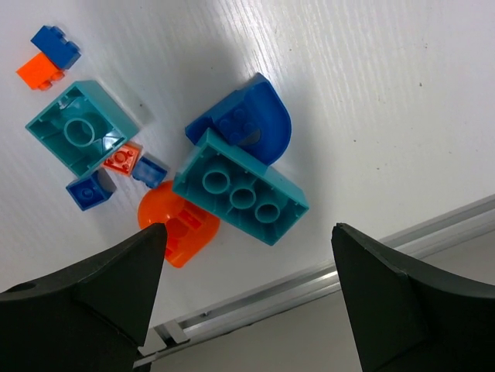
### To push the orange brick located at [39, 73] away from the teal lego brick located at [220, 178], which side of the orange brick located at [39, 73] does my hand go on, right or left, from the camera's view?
right

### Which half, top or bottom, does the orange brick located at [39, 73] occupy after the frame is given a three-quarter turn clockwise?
bottom

